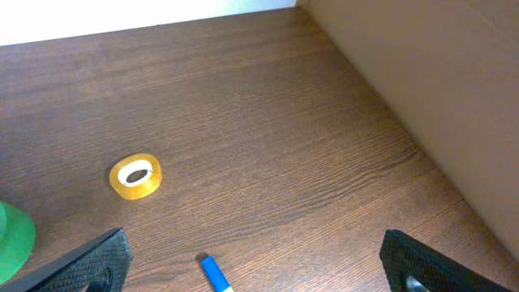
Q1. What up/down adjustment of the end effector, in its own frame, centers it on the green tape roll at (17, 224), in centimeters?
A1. 10.8 cm down

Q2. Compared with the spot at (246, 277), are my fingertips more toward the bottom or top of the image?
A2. top

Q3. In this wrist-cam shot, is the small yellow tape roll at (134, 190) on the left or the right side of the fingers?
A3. left

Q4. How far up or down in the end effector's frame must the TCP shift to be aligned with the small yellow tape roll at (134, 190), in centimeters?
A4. 10.7 cm down

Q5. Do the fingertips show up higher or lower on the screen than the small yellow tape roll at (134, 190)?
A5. lower

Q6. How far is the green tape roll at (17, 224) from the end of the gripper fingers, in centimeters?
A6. 29.3 cm

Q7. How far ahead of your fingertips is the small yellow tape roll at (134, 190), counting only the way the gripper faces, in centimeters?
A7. 18.8 cm

